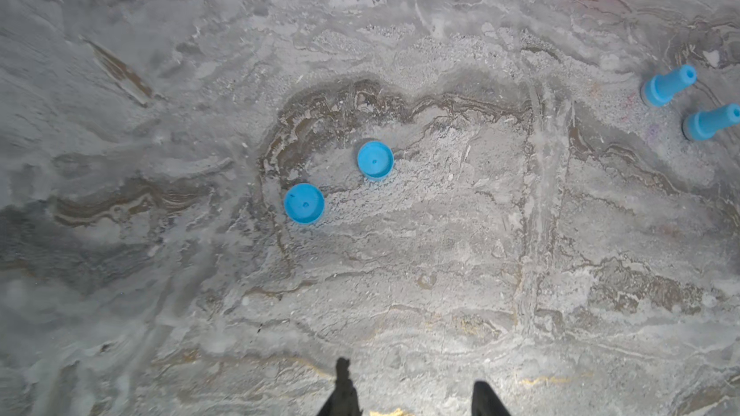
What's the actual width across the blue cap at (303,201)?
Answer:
Maybe 2.7cm.
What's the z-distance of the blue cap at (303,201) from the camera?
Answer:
It's about 20.7cm away.
